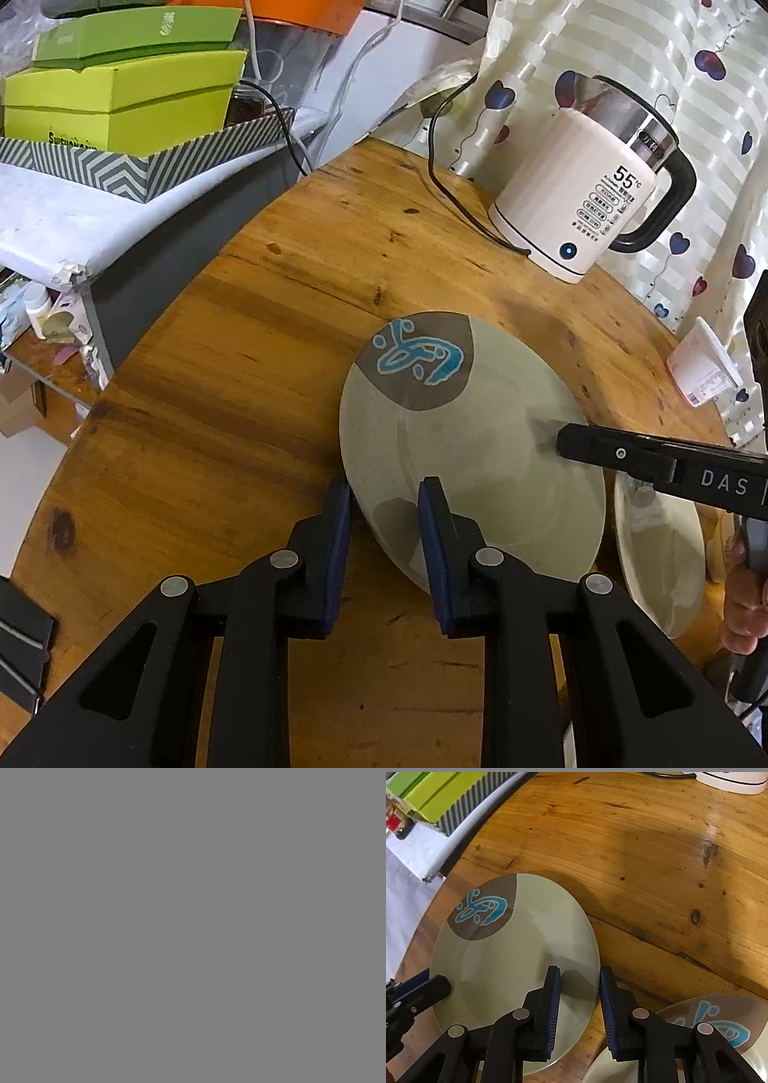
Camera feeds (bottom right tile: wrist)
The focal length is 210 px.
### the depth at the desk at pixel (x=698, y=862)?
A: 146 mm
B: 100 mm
A

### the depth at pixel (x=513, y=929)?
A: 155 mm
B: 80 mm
A

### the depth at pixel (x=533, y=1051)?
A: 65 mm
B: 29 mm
A

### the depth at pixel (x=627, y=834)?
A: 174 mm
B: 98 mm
A

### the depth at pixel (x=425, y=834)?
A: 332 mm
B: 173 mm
A

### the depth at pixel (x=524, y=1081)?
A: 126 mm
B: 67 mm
A

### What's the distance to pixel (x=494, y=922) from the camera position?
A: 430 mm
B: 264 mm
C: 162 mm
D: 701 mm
C

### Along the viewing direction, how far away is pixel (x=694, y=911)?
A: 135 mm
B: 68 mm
A

